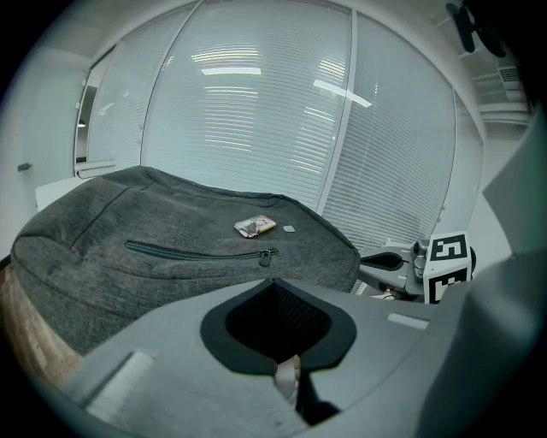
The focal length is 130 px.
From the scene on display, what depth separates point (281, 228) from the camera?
24.5cm

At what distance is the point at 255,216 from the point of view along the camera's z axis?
0.245 m

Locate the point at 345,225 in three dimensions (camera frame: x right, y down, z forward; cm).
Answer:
(41.2, 4.6, 67.6)

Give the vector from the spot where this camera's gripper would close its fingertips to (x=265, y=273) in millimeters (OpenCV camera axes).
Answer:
(-17, 10, 30)

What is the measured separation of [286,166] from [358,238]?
0.603 meters

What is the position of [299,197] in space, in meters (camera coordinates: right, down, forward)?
(0.133, -0.102, 0.641)

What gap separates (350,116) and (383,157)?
0.923 ft

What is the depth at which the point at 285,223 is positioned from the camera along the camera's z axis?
0.875 ft

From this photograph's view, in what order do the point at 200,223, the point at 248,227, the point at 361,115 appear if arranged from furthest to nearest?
the point at 361,115 > the point at 248,227 > the point at 200,223

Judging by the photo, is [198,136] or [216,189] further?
[198,136]

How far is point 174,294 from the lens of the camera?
3.39 inches

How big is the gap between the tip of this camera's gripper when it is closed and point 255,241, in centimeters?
8.6

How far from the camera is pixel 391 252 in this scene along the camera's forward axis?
180 mm

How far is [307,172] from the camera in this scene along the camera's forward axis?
596 millimetres

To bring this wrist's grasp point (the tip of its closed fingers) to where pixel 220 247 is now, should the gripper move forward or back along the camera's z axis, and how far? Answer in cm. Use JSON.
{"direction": "forward", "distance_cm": 4.3}

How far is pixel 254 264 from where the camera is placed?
0.478ft

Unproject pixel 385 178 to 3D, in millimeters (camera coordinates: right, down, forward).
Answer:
(627, -219, 575)

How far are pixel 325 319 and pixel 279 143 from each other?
2.094 feet

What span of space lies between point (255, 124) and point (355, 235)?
81.0 cm

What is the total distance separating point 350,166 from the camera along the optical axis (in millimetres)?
566

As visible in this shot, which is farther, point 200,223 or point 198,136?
point 198,136

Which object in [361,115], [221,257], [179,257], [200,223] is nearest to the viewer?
[179,257]

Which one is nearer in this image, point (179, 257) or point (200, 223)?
point (179, 257)

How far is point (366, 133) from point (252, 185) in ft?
2.112

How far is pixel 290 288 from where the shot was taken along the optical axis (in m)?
0.083

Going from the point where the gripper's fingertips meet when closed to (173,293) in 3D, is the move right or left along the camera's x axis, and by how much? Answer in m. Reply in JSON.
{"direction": "left", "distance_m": 0.095}

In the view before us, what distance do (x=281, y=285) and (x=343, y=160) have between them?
666 mm
